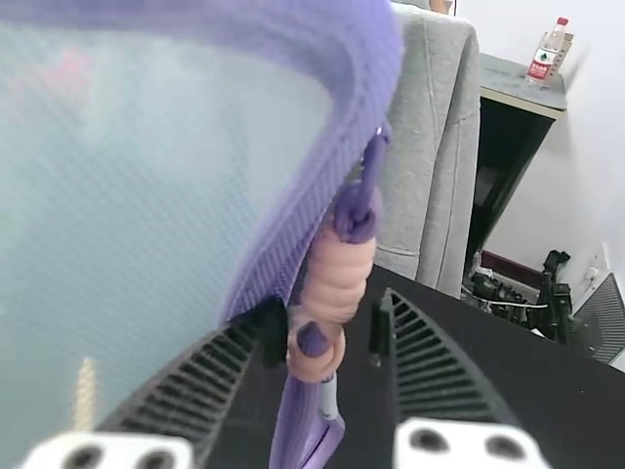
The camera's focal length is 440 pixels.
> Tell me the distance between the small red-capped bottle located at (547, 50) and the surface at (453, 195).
around 1233 mm
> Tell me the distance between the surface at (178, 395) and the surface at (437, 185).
around 620 mm
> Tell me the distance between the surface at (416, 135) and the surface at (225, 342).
around 559 mm
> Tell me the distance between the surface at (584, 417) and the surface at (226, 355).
around 412 mm
